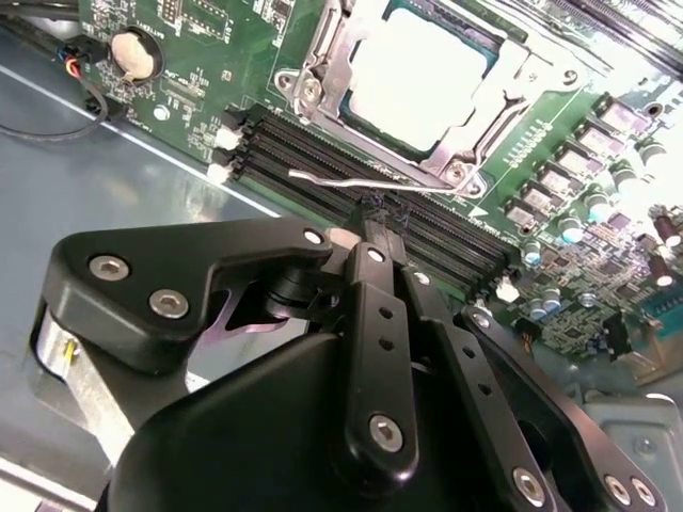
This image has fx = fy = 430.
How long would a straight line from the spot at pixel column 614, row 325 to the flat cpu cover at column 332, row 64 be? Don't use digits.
Seven inches.

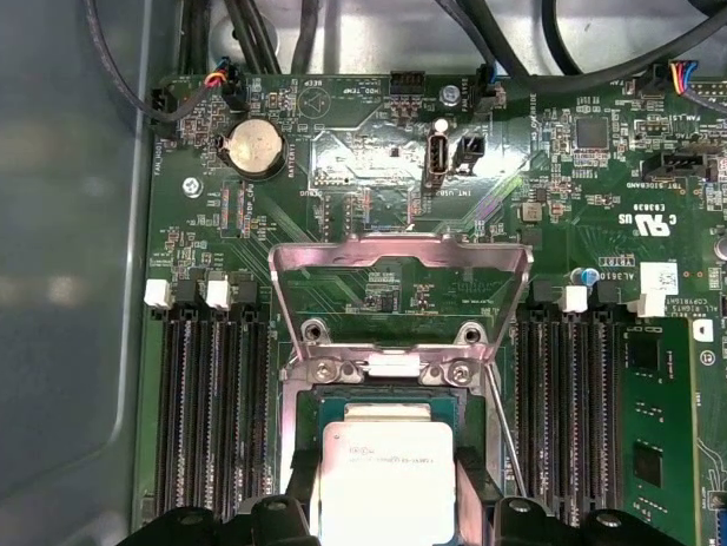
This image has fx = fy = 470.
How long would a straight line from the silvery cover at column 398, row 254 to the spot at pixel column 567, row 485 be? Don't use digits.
Four inches.

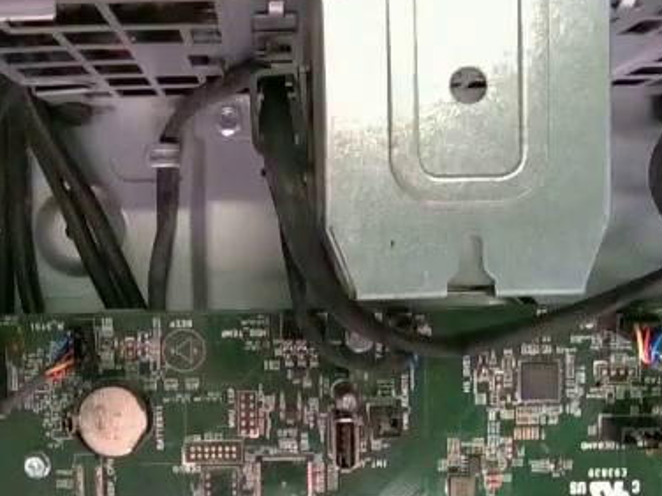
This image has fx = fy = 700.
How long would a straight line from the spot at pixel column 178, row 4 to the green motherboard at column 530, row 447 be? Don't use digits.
Six inches.

